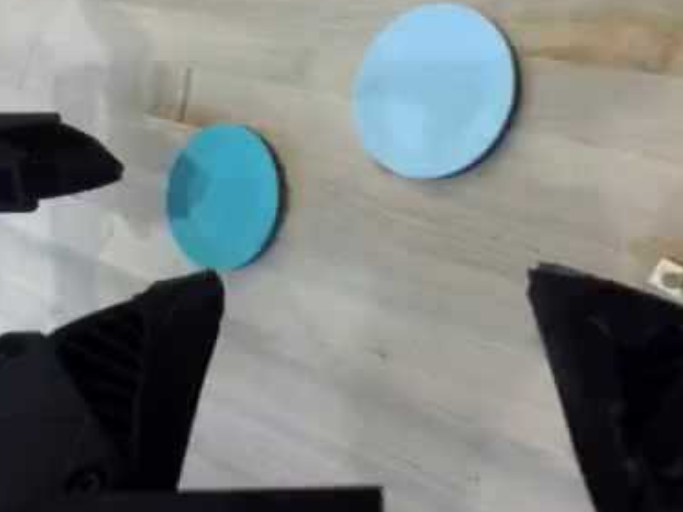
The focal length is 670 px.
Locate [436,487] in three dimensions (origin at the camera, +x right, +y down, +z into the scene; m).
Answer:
(0.062, 0.150, 0.438)

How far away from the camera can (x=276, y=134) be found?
50.9 centimetres

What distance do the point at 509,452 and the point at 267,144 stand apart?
0.917 feet

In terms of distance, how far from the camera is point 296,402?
49.8 centimetres

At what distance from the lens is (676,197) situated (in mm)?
361

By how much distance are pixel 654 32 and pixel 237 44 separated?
0.31m

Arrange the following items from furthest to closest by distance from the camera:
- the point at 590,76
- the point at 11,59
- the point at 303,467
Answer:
the point at 11,59, the point at 303,467, the point at 590,76

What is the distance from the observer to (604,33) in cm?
38.2

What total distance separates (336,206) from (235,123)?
111 millimetres

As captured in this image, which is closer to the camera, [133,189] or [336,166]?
[336,166]

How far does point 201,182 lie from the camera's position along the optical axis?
0.55 metres

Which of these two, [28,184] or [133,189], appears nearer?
[28,184]

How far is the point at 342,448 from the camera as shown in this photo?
1.562 feet

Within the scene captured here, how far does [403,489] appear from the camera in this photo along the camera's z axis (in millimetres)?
451

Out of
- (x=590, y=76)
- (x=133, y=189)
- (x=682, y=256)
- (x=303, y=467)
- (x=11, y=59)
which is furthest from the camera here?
(x=11, y=59)

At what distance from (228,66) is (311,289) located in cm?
19.3

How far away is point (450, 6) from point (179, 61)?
24.9 centimetres

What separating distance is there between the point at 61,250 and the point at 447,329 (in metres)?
0.39

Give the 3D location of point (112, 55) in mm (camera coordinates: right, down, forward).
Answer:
(-205, -180, 608)

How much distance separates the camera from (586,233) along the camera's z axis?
1.272ft

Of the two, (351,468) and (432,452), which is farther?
(351,468)

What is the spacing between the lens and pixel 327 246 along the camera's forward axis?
19.05 inches

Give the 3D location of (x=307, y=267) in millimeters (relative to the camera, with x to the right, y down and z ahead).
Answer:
(-24, 8, 494)
